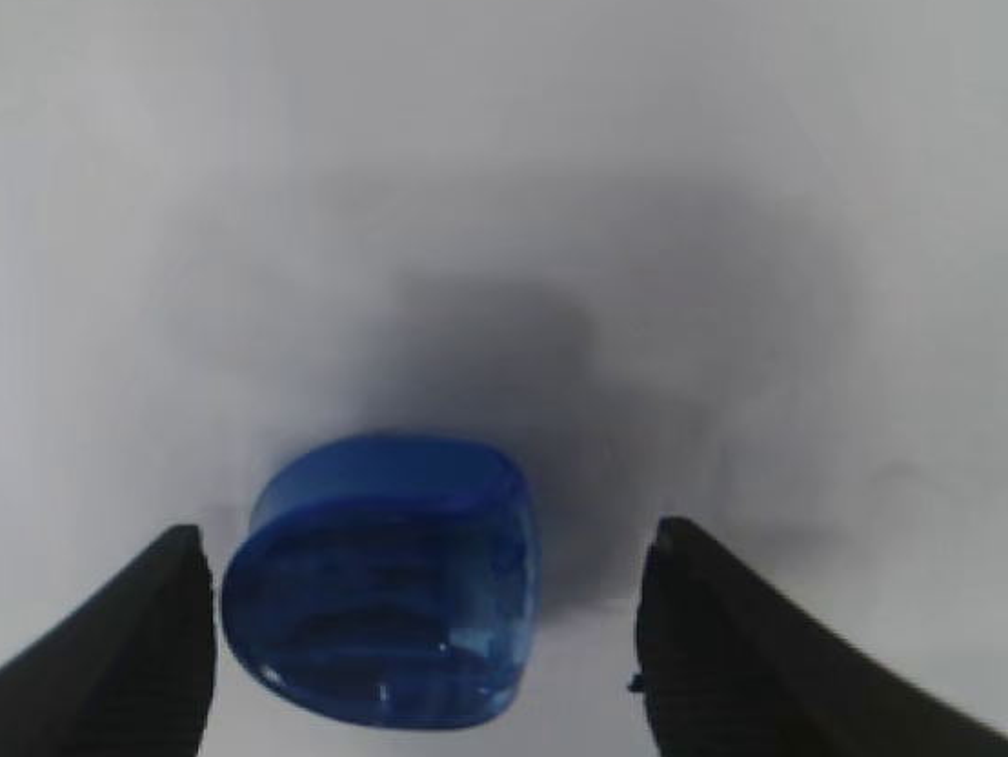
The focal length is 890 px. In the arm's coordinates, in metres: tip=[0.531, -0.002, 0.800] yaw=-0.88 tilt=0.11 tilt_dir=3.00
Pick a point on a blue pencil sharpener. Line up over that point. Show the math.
Blue pencil sharpener: at (379, 603)
Where the gripper would land: (421, 548)
Error right in the image: about -0.005 m
Error up in the image: about -0.003 m
Image right, in the arm's axes = (cos(yaw), sin(yaw)) = (cos(-0.88), sin(-0.88)) = (0.637, -0.771)
Image up, in the arm's axes = (-sin(yaw), cos(yaw)) = (0.771, 0.637)
Move = error right * image right + error up * image up = -0.005 * (0.637, -0.771) + (-0.003) * (0.771, 0.637) = (-0.005, 0.002) m
Target = tip + move = (0.531, -0.002) + (-0.005, 0.002) = (0.526, 0.000) m
Length of the move = sqrt((-0.005)^2 + 0.002^2) = 0.005 m
Lined up before moving (within 0.02 m)? 0.005 < 0.02, so yes
